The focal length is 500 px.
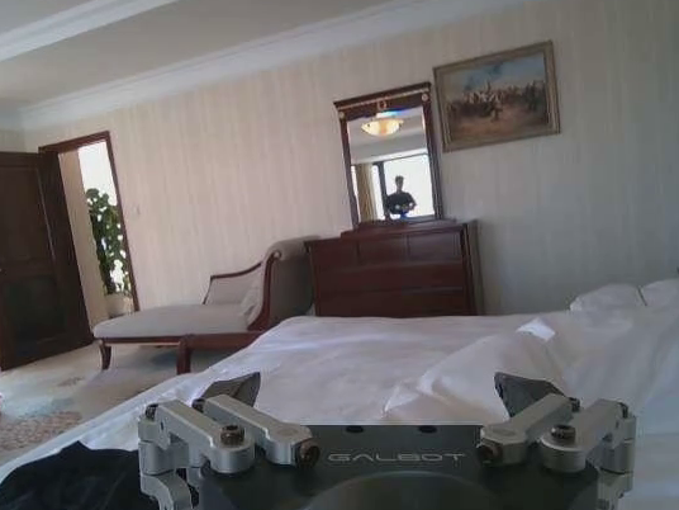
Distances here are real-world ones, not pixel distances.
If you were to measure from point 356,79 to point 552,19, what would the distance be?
1.391 meters

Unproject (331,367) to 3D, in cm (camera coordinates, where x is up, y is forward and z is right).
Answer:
(-29.8, 131.0, -2.1)

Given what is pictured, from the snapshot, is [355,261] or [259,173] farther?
[259,173]

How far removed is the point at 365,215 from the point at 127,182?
2364 mm

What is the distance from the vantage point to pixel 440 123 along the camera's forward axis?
355.1cm

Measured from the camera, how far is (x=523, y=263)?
11.341ft

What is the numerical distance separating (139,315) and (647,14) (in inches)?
167.10

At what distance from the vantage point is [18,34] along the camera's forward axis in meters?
3.583

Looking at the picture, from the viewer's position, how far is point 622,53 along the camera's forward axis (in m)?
3.079

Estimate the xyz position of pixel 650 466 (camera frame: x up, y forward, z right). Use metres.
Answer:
(-0.260, 0.586, 0.383)

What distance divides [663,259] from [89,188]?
17.006 feet

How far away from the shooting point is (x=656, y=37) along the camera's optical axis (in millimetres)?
2998

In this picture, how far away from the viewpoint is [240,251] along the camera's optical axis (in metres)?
4.320

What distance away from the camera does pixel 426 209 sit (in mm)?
3645

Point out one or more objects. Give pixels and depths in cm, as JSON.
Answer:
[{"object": "T-shirt", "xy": [65, 506], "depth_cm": 72.0}]

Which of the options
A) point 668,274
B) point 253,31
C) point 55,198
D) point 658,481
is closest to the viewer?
point 658,481

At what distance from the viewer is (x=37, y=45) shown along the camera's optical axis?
11.646 feet

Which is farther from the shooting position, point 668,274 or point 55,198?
point 55,198
